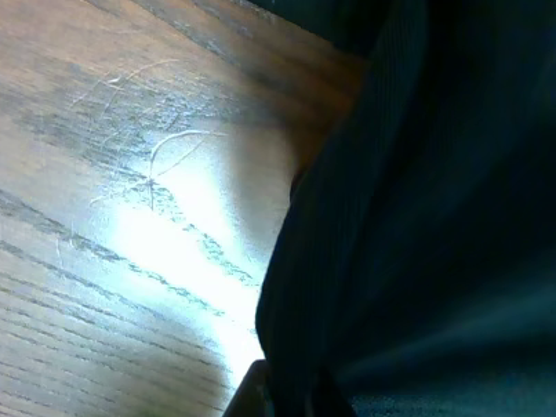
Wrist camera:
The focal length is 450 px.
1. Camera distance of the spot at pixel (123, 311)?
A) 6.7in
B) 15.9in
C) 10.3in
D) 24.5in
A
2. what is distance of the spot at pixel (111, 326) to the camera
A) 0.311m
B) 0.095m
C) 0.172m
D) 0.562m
C
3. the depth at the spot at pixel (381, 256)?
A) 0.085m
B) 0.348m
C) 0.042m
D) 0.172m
D
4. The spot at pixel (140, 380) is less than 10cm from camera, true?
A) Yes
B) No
B
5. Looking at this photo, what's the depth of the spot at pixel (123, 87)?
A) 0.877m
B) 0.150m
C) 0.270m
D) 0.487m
B
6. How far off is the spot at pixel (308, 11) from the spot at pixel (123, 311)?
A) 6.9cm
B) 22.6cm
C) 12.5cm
C
